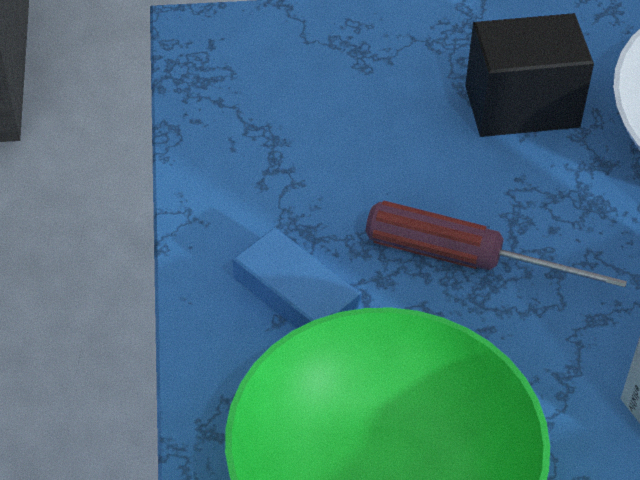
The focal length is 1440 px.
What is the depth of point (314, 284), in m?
0.726
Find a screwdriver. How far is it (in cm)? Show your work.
Pixel: (451, 240)
Endpoints: (368, 218), (625, 284)
Size in pixels = √((625 − 368)² + (284 − 218)²) = 265 px
Actual size ≈ 13.6 cm
Distance from the camera = focal length × actual size ÷ size in pixels = 1440 × 13.6 ÷ 265 = 73.9 cm
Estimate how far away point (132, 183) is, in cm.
206.4
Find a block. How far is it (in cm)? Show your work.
Pixel: (293, 280)
Endpoints: (275, 310), (315, 258)
Size in pixels = √((315 − 275)² + (310 − 258)²) = 66 px
Actual size ≈ 3.4 cm
Distance from the camera = focal length × actual size ÷ size in pixels = 1440 × 3.4 ÷ 66 = 74.2 cm
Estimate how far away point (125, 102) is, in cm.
216.8
